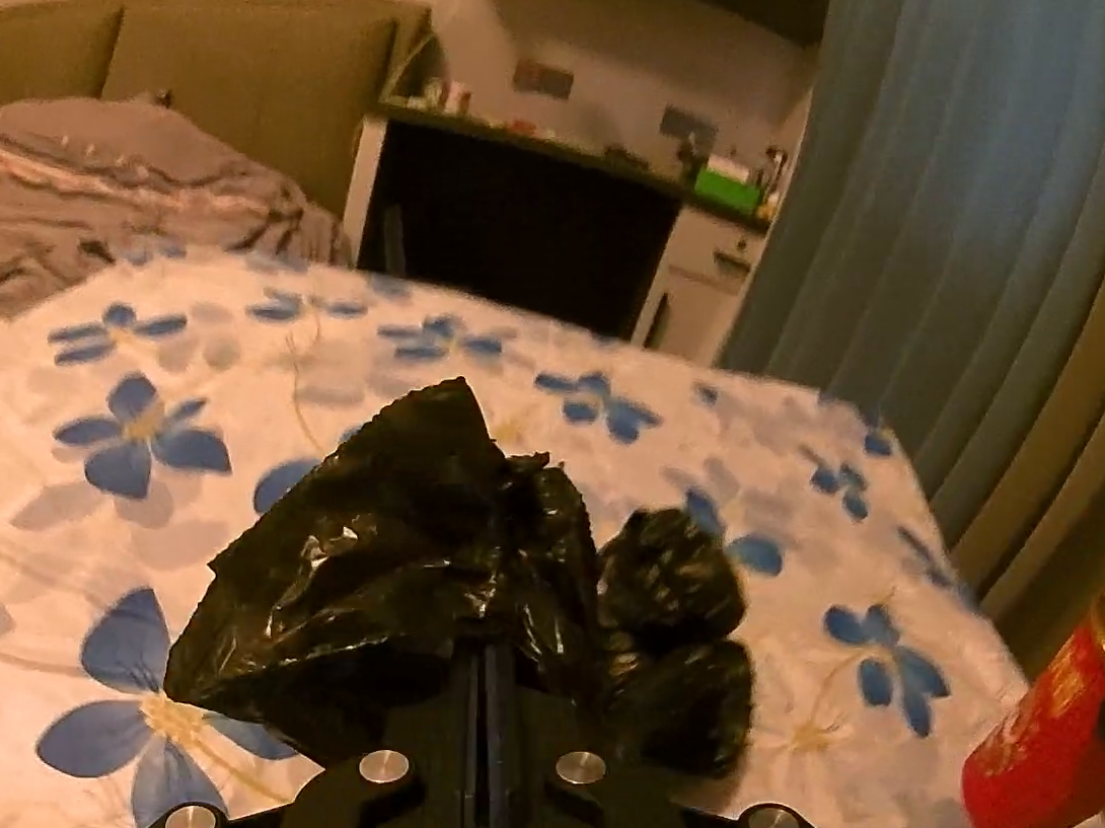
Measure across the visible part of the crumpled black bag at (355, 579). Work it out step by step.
True span ≈ 8.5 cm
Endpoints: (192, 616), (588, 527)
Apparent span = √((588 − 192)² + (616 − 527)²) = 406 px
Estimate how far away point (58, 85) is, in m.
1.226
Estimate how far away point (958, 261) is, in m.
0.591
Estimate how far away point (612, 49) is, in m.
1.432
